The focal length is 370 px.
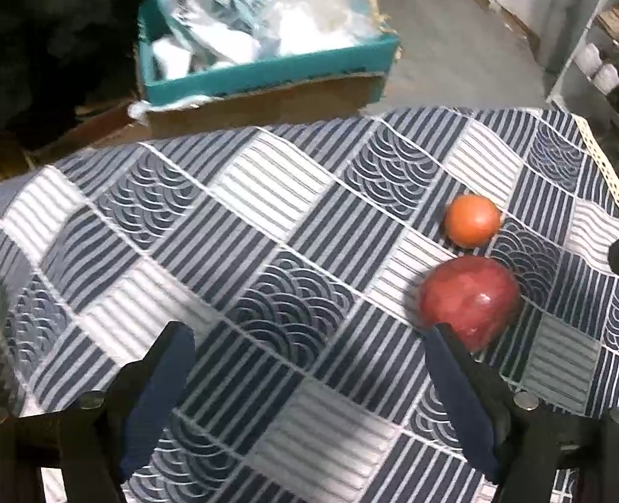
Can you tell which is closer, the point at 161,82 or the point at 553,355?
the point at 553,355

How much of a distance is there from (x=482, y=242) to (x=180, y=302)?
0.769ft

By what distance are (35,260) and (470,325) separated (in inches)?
12.80

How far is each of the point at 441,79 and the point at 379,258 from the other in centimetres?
93.7

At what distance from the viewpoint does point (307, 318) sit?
25.7 cm

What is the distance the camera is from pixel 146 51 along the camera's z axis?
1.312 ft

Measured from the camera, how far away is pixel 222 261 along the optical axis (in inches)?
10.47

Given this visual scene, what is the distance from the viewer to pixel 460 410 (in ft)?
0.27

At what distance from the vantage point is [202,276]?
0.26 meters

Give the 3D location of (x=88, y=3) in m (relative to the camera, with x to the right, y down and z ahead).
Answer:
(-0.322, -0.352, 0.363)

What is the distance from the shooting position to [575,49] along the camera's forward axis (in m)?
0.76

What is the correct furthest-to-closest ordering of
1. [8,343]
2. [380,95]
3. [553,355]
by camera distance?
[380,95] > [553,355] > [8,343]

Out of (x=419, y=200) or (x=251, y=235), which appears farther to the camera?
(x=419, y=200)

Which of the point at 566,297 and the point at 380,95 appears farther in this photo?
the point at 380,95

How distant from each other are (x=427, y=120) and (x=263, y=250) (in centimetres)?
19.8

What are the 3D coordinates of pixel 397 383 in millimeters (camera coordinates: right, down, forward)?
(62, 94, 241)

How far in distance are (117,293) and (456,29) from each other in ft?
4.79

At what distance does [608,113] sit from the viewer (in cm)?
76.5

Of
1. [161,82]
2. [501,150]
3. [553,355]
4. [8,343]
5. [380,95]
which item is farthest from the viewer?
[380,95]

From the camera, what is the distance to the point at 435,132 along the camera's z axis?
319 mm

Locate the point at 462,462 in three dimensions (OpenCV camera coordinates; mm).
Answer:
(105, 148, 207)

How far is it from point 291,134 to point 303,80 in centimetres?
18.6

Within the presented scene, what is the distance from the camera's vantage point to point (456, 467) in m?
0.20
